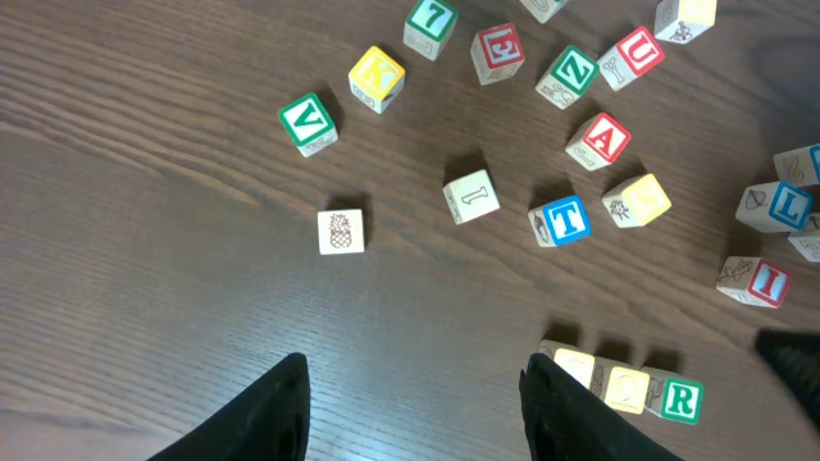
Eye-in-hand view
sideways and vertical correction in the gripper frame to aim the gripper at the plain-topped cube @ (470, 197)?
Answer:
4 centimeters right, 4 centimeters down
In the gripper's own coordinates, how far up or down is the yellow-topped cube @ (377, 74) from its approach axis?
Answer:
4 centimeters up
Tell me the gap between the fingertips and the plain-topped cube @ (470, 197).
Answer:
21 centimeters
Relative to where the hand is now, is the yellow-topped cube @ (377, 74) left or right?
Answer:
Left
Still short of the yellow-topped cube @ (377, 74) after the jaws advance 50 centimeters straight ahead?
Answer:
No
